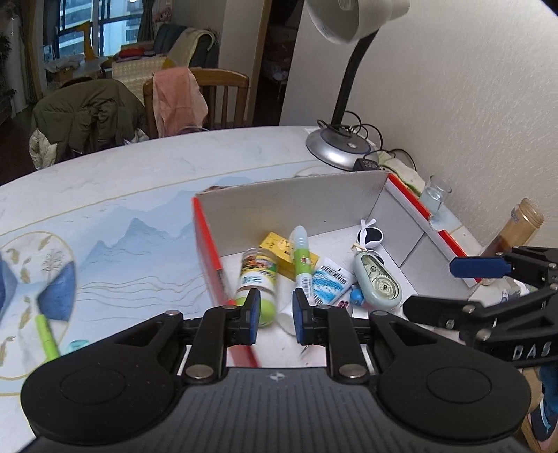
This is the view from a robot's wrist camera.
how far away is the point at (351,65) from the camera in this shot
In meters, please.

About 0.481 meters from the camera.

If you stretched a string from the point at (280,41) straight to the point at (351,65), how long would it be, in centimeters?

Estimated: 394.8 centimeters.

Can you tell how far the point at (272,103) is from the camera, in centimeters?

288.8 centimeters or so.

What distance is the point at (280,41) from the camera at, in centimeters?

The camera is 337.5 centimeters from the point at (280,41).

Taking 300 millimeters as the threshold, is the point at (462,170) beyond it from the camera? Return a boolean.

true

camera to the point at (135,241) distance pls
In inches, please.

The camera is 13.3 inches from the point at (135,241).

